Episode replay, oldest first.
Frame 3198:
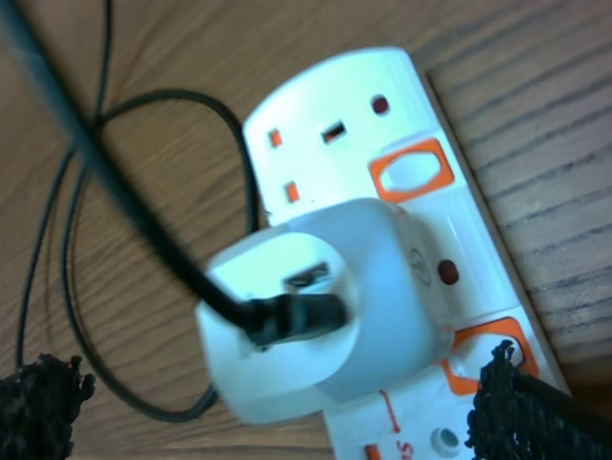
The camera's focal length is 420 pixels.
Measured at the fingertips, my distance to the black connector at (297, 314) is 1.0 in.
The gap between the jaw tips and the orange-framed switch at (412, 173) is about 2.8 in.
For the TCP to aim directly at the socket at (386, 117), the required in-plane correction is 1.3 in right and 1.9 in up.
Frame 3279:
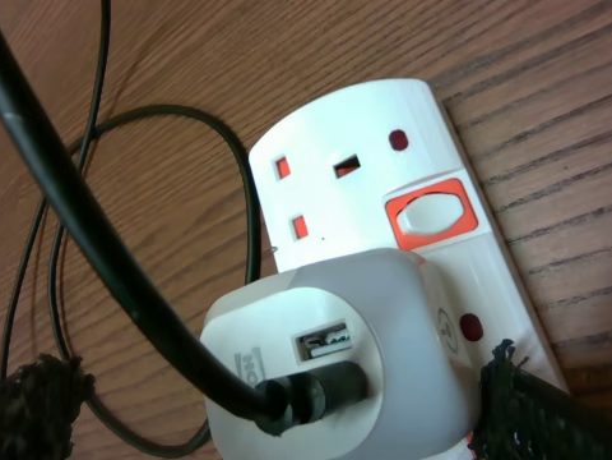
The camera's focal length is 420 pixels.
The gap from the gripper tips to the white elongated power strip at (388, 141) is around 2.9 in.
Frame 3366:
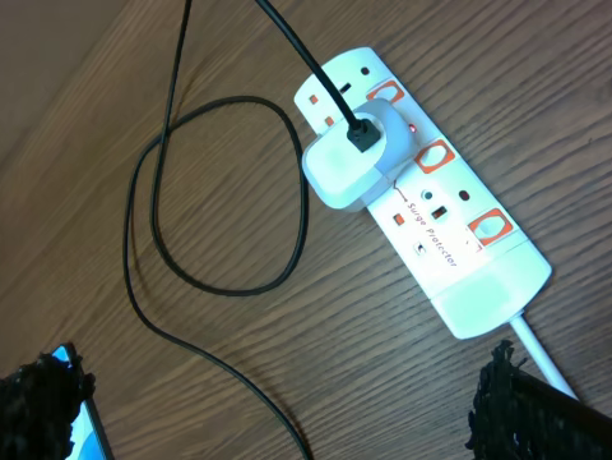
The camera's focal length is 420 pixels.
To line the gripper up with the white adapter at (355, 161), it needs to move 1.7 in right.
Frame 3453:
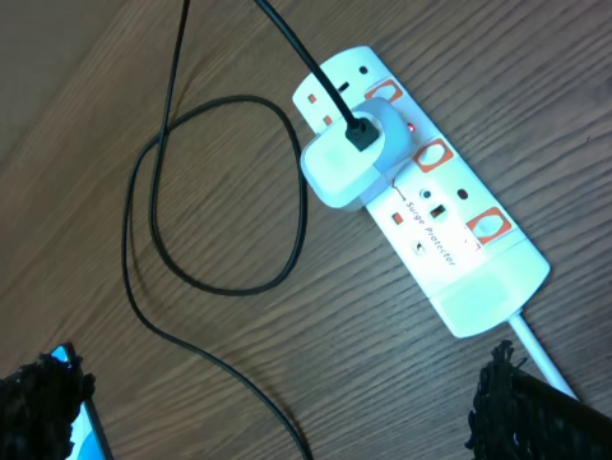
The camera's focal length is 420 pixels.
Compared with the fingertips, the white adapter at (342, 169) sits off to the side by 1.4 in right.
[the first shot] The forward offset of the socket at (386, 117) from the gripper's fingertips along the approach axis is 2.3 in.
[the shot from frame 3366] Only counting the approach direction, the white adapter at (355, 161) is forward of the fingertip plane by 6.6 in.
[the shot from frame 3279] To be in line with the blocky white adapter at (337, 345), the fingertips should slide 0.5 in right.
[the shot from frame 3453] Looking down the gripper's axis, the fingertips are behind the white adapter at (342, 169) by 6.7 in.
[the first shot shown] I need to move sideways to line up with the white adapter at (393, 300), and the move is 1.0 in right.
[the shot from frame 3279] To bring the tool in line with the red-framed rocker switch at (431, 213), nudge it right.
